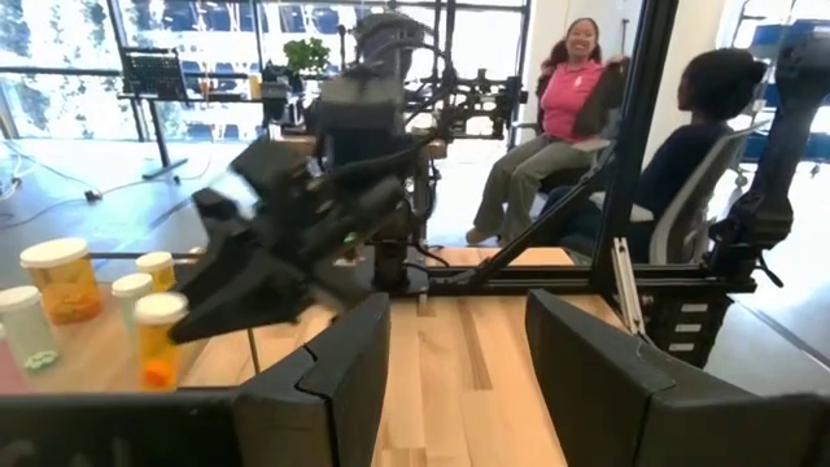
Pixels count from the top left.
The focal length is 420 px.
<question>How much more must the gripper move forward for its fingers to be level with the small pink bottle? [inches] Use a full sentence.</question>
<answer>The forward offset of the small pink bottle from the gripper's fingertips along the approach axis is 5.3 in.</answer>
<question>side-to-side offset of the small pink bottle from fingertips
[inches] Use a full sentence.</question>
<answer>The side offset from the fingertips to the small pink bottle works out to 11.2 in left.</answer>
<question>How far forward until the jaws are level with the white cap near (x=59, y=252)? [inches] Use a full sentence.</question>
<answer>The forward offset of the white cap near (x=59, y=252) from the gripper's fingertips along the approach axis is 9.2 in.</answer>
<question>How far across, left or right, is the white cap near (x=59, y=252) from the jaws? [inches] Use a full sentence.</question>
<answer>Measured sideways from the fingers, the position of the white cap near (x=59, y=252) is 12.7 in left.</answer>
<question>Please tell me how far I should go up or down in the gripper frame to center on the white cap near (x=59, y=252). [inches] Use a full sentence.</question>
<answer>In the tool frame, the vertical correction needed to align with the white cap near (x=59, y=252) is 3.1 in down.</answer>
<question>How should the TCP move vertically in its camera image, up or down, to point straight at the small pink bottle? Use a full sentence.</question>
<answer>For pointing at the small pink bottle, the required shift in the wrist image is down.</answer>
